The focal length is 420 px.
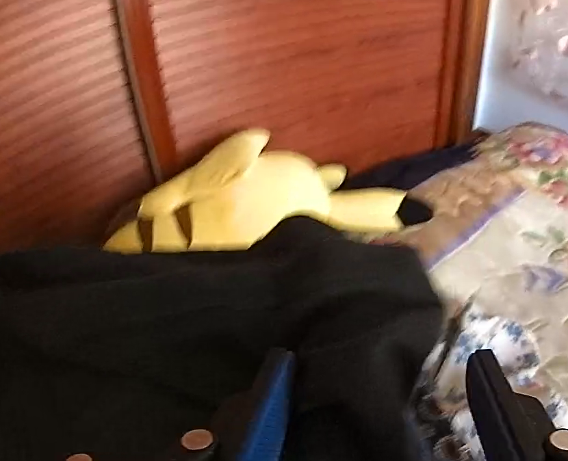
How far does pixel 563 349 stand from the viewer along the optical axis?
1.480 ft

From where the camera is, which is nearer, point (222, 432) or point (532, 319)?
point (222, 432)

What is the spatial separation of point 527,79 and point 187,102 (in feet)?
4.315

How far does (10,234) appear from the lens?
0.600 meters

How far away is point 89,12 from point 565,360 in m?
0.779

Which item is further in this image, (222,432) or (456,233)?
(456,233)

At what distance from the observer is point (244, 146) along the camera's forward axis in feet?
2.224

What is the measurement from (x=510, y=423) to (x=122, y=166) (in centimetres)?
68.7

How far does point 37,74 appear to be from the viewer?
1.675 ft

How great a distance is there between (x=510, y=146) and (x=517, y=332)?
485mm

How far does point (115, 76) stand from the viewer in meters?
0.579

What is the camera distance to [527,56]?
1.313 metres

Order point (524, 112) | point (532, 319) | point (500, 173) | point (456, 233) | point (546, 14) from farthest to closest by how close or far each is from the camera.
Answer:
point (524, 112)
point (546, 14)
point (500, 173)
point (456, 233)
point (532, 319)

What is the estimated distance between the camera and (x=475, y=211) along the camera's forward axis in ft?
2.148

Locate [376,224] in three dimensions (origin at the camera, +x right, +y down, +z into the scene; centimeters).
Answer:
(13.4, -1.0, 62.6)

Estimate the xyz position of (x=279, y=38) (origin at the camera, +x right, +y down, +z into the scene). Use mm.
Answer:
(-18, -296, 626)

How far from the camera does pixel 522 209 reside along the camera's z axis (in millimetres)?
658

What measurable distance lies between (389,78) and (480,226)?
35.2 centimetres

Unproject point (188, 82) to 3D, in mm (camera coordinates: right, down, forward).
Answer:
(-144, -212, 592)

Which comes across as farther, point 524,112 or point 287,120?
point 524,112

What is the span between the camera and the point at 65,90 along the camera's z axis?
21.62 inches

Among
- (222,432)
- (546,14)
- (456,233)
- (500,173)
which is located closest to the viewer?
(222,432)

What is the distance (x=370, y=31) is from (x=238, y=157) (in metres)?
0.326
